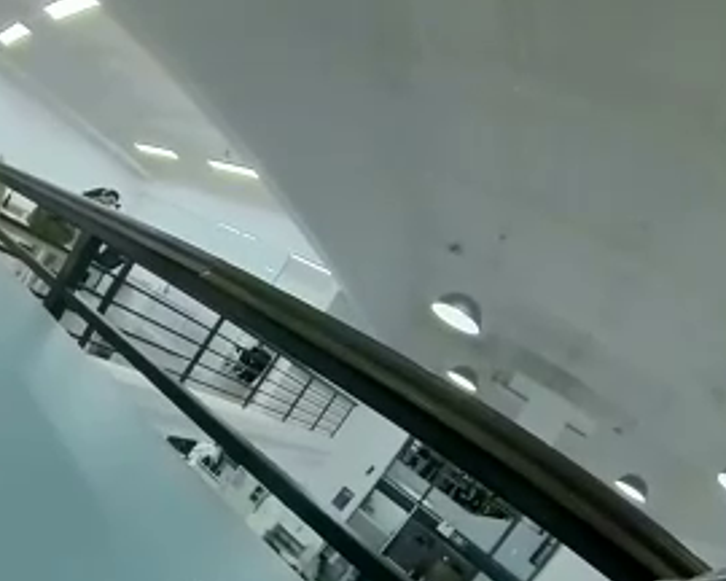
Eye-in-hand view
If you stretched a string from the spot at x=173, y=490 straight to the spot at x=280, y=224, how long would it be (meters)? 6.20m
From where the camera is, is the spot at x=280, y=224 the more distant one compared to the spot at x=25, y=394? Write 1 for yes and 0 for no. 1
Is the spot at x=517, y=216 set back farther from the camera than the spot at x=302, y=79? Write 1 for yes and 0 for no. 1
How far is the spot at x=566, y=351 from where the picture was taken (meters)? 5.44m
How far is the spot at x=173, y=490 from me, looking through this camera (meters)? 0.33m
